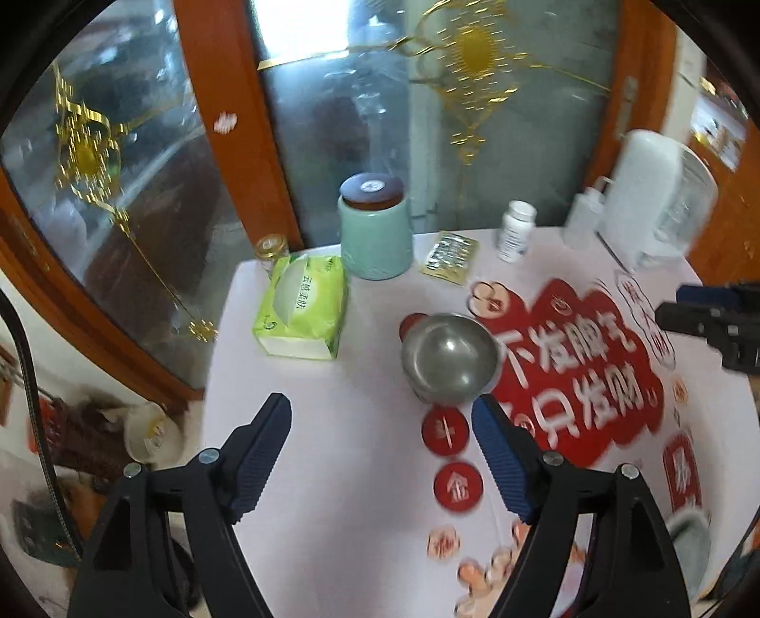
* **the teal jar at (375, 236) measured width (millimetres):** 100
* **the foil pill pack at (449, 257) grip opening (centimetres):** 7.2
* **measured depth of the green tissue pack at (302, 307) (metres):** 0.361
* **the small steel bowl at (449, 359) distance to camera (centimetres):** 33.6
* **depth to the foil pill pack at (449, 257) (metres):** 0.473
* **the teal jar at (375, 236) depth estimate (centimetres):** 38.4
